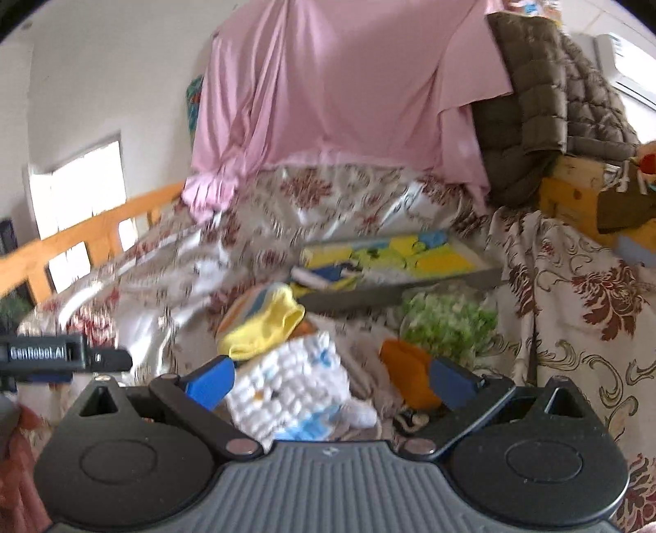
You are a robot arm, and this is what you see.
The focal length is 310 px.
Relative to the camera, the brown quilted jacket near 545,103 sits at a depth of 51 cm.
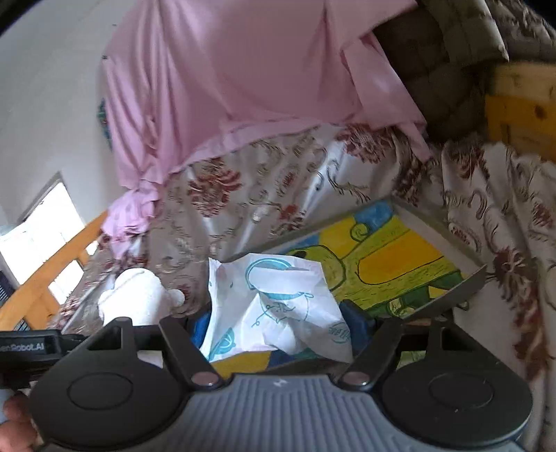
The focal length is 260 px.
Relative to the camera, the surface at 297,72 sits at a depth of 73 cm.
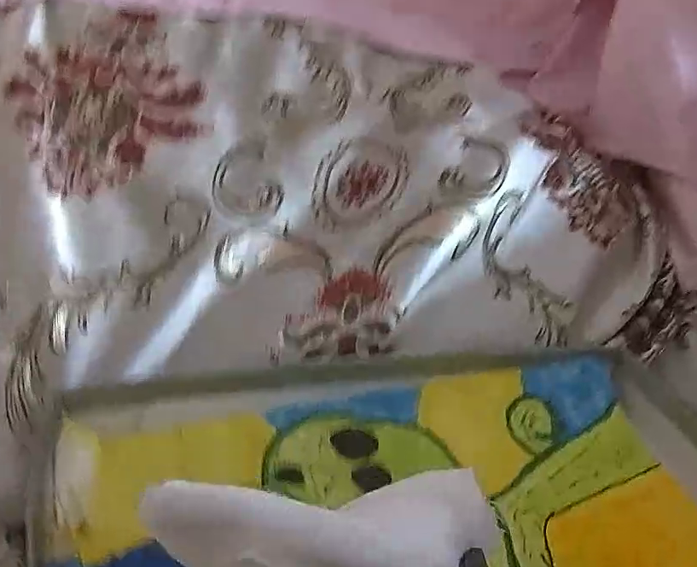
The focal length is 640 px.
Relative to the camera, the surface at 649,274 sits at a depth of 46 cm.
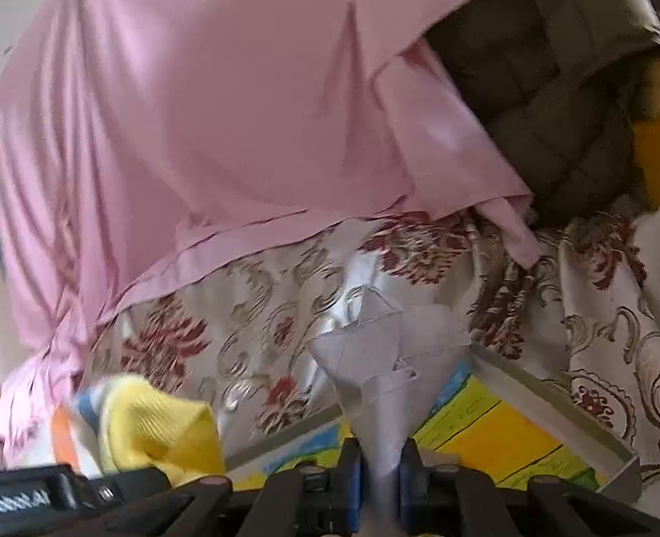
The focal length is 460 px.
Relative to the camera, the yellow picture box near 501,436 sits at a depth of 31 cm.
